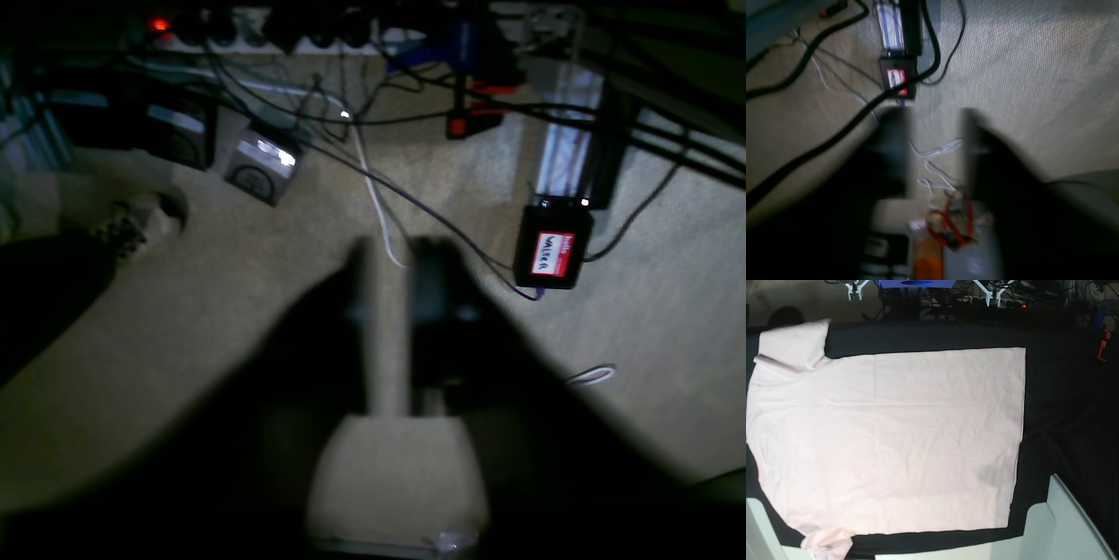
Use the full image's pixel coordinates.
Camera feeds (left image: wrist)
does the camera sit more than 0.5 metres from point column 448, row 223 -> Yes
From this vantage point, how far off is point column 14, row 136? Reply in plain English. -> Point column 14, row 136 sits about 0.704 metres away.
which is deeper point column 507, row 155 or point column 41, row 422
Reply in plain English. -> That's point column 41, row 422.
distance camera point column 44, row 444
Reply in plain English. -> The camera is 1.241 metres from point column 44, row 444.
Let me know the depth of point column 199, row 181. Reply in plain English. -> About 0.756 metres.
